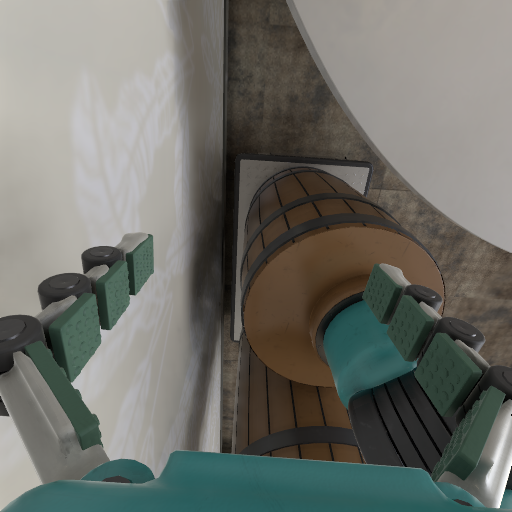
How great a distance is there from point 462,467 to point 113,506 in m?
0.070

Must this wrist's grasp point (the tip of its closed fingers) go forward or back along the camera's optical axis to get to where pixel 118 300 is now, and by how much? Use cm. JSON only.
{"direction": "back", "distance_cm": 4.1}

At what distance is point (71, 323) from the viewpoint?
0.080 meters

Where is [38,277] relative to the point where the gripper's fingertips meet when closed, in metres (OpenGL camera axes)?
(-0.123, -0.006, -0.002)

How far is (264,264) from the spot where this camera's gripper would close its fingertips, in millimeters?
307

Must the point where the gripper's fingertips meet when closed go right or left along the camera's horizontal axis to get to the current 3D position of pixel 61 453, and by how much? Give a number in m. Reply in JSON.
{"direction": "left", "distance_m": 0.042}

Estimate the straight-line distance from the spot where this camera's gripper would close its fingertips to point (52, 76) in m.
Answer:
0.157

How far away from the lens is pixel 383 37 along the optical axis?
0.317 metres

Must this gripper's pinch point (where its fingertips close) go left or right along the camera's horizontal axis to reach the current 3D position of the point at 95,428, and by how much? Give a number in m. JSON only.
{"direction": "left", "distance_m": 0.036}

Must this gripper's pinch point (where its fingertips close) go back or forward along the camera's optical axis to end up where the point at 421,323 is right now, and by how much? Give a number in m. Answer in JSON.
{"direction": "back", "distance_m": 0.041}

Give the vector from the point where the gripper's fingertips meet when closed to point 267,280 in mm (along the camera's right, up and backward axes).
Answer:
(15, -35, -313)

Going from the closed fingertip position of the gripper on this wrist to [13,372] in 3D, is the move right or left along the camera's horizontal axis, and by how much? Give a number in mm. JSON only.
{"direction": "left", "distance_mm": 63}

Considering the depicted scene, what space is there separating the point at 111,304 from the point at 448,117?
437mm

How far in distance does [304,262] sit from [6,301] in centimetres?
37.3

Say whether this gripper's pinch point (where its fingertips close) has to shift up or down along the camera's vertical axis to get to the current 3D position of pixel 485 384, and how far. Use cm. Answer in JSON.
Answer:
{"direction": "down", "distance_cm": 3.3}

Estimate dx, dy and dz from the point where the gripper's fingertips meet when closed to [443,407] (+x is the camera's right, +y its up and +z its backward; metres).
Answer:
(0.059, -0.045, 0.056)

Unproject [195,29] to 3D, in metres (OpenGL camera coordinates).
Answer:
(-0.105, 0.394, -0.481)

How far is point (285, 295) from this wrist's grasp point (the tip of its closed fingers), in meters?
0.336

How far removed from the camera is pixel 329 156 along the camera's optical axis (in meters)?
1.006

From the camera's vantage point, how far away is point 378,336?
1.182 ft
